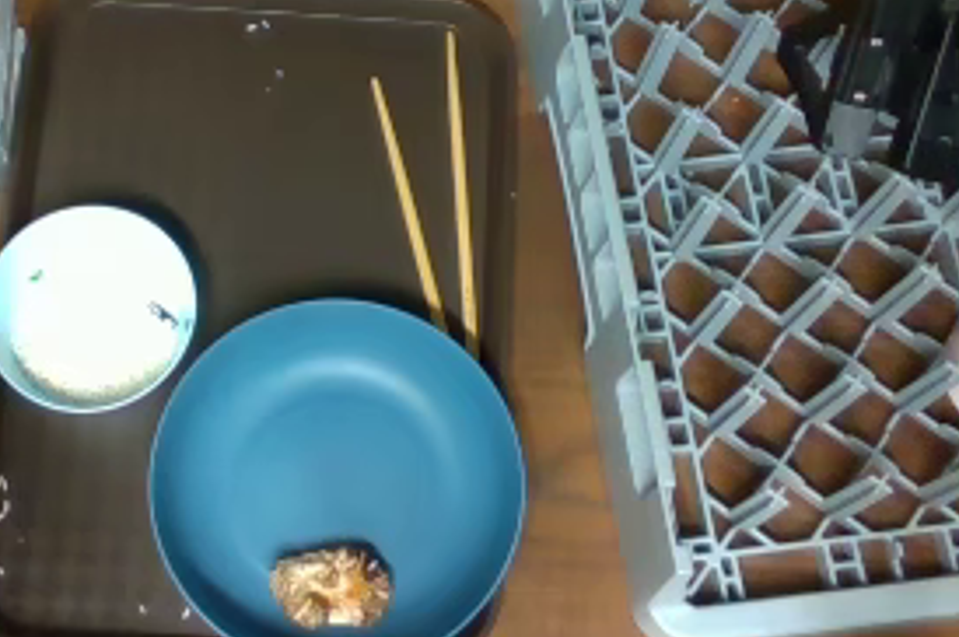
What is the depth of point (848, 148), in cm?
61.7
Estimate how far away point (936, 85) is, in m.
0.587
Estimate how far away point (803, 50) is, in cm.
66.6
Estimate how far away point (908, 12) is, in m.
0.599
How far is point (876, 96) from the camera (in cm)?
60.6
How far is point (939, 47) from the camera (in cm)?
58.4
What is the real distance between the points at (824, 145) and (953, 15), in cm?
6.7
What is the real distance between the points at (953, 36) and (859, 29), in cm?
3.3
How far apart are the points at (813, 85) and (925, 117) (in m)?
0.061
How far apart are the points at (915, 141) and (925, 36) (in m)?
0.039
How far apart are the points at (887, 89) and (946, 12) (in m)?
0.037
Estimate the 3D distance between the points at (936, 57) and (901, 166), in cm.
4.2
